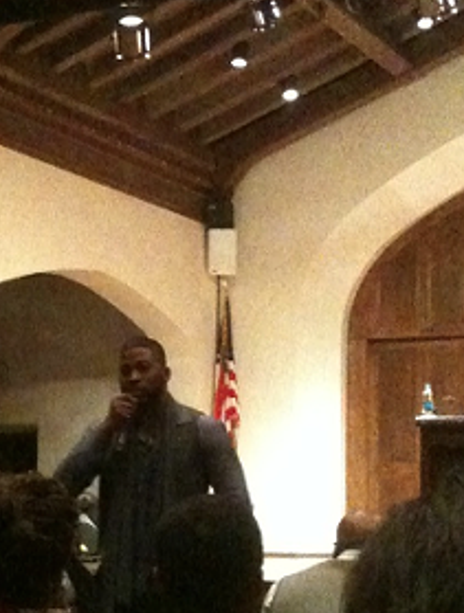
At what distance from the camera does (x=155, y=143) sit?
8606mm

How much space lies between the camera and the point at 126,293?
8.59m

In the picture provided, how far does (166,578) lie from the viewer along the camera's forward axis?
2.35 metres

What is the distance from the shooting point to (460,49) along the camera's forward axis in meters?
8.95

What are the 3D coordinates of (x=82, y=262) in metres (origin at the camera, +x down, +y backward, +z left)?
(-0.25, -8.06, 0.83)

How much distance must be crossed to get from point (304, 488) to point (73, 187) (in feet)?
8.25

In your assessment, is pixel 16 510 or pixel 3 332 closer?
pixel 16 510

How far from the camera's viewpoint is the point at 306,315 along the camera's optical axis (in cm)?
934

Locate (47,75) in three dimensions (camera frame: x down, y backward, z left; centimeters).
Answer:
(-120, -753, 96)

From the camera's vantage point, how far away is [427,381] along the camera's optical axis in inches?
373

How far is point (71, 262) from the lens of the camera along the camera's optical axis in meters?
7.97

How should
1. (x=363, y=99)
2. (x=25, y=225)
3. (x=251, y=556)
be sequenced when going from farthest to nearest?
(x=363, y=99)
(x=25, y=225)
(x=251, y=556)

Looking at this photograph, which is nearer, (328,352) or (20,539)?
(20,539)

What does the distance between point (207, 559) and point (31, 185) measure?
18.0 ft

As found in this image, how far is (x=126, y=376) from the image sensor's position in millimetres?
4117

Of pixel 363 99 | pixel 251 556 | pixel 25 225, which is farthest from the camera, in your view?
pixel 363 99

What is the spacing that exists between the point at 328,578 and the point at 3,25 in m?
3.79

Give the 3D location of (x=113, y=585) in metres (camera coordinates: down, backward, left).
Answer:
(0.77, -3.96, 0.33)

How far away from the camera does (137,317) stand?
8951 mm

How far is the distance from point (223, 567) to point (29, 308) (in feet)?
26.5

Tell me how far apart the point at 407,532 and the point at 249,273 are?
7676mm

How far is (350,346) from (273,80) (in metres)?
1.91

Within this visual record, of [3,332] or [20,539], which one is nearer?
[20,539]
